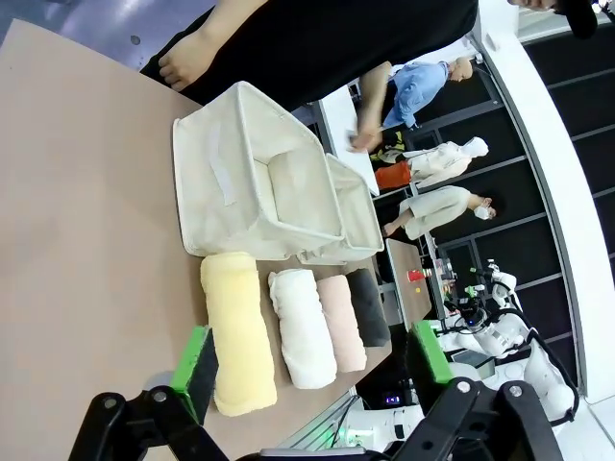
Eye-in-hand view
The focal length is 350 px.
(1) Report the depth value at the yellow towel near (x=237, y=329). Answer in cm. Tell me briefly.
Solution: In this image, the depth of the yellow towel near (x=237, y=329) is roughly 41.8 centimeters.
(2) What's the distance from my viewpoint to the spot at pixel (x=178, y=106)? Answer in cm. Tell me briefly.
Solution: The spot at pixel (x=178, y=106) appears at a camera distance of 52.1 centimeters.
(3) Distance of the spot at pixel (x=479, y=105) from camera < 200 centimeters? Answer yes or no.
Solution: No
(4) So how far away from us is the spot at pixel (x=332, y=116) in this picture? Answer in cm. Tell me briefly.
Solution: The z-distance from the camera to the spot at pixel (x=332, y=116) is 142.1 centimeters.
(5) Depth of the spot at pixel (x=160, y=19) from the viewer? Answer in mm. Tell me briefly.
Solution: The spot at pixel (x=160, y=19) lies at roughly 1741 millimeters from the camera.
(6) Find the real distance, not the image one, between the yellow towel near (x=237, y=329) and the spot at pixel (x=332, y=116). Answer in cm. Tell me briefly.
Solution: Between the yellow towel near (x=237, y=329) and the spot at pixel (x=332, y=116), the distance is 119.8 centimeters.
